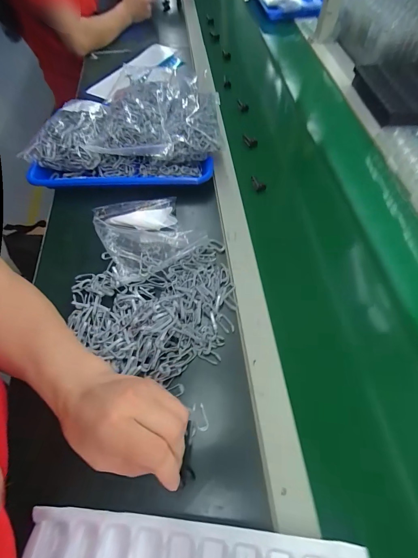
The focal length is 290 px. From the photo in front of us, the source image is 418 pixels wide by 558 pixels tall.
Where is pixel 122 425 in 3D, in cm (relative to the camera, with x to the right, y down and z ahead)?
(-7.1, 11.9, 23.4)

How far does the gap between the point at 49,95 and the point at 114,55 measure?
0.330m

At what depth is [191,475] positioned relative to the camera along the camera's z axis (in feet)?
0.885

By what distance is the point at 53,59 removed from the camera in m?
0.857

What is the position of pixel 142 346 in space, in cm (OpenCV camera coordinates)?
(-8.3, 8.5, 35.8)

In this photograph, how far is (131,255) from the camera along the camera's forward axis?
43.6 cm

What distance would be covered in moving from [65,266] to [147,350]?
0.232 meters

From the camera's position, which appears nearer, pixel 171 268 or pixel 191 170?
pixel 171 268

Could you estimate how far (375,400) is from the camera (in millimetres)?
869

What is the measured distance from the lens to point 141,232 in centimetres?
45.9

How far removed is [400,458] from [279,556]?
2.353 feet

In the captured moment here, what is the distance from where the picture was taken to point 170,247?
0.438m

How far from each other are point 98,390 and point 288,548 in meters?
0.225

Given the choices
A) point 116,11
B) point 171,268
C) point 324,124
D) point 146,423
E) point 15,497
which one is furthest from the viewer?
point 324,124

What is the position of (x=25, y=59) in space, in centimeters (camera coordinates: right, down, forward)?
(-57.3, -68.3, 89.3)

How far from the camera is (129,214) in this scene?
466mm

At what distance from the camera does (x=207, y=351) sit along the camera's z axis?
371mm

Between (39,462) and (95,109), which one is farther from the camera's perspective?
(95,109)

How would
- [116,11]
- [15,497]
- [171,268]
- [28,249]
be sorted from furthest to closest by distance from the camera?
1. [116,11]
2. [28,249]
3. [171,268]
4. [15,497]

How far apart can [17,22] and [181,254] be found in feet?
3.078

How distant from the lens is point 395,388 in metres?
0.849

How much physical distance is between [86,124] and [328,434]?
104.1cm

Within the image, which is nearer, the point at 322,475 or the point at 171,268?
the point at 171,268
